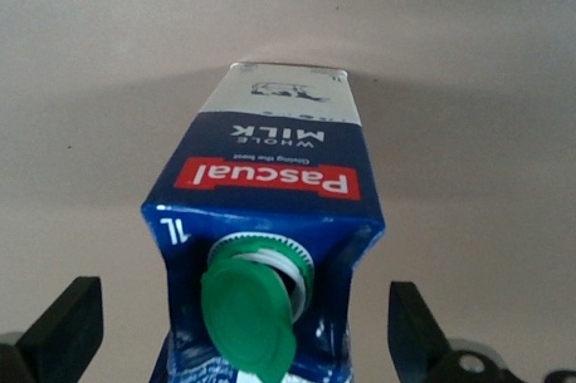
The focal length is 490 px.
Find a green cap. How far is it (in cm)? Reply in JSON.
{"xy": [243, 294], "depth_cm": 12.5}
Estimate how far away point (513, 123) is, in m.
0.324
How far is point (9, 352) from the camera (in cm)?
10.7
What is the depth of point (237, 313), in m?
0.126
